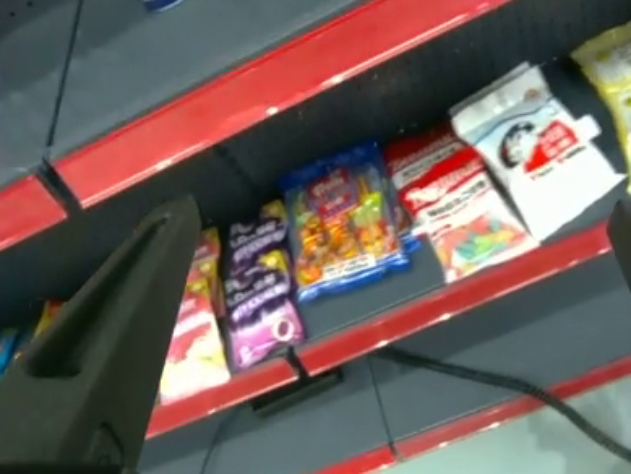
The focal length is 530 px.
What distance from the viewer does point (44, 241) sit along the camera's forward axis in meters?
0.898

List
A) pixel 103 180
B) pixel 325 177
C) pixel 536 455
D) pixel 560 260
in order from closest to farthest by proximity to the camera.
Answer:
pixel 103 180 → pixel 560 260 → pixel 325 177 → pixel 536 455

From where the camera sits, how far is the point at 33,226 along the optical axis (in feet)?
1.505

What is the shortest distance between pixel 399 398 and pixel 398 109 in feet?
1.818

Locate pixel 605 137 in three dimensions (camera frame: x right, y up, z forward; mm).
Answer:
(389, 133, 689)

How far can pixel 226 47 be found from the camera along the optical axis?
0.409 m

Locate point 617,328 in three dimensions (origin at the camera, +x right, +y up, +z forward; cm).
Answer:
(54.9, -16.8, 93.1)

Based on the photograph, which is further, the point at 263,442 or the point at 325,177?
the point at 263,442

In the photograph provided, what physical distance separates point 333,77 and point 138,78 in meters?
0.165

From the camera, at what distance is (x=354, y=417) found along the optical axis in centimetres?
105.5

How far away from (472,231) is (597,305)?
0.444m

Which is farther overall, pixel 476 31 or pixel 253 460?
pixel 253 460

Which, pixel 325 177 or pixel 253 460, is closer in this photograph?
pixel 325 177

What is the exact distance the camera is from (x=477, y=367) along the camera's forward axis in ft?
3.283

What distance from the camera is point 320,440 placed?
1063mm

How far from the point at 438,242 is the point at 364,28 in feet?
1.277

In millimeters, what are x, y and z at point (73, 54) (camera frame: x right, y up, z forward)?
(-227, 173, 536)

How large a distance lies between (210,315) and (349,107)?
1.201 feet

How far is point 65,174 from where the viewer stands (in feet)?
1.424

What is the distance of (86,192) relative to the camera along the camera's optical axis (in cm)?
43.8

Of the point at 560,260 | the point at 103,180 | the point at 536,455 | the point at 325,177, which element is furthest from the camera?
the point at 536,455

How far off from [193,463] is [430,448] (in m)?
0.495

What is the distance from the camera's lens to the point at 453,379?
3.313 feet
